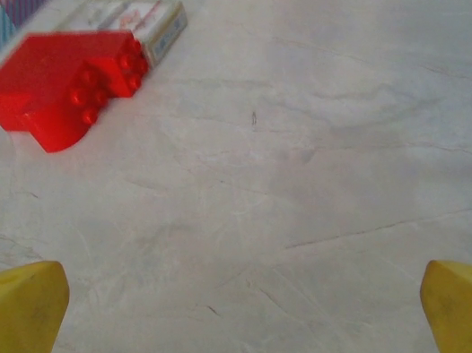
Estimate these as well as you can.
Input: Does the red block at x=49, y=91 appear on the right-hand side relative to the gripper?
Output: No.
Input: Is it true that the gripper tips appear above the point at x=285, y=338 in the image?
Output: Yes.
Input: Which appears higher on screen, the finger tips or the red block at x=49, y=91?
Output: In the 2D image, the red block at x=49, y=91 appears higher than the finger tips.
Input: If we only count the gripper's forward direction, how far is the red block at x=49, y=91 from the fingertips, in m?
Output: The red block at x=49, y=91: 0.121 meters.
